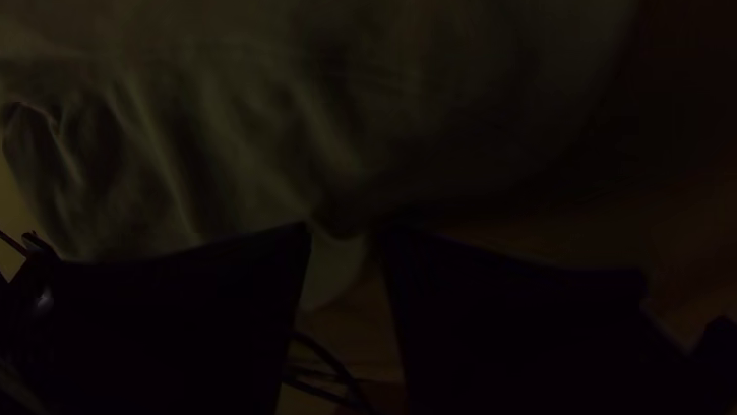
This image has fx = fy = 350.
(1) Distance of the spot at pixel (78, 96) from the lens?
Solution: 8.9 cm
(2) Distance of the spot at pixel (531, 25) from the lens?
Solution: 7.1 cm
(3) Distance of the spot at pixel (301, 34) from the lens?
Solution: 7.7 cm
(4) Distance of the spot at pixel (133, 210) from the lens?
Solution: 12.0 cm
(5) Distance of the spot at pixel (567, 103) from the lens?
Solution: 8.4 cm
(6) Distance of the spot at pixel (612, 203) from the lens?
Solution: 10.7 cm
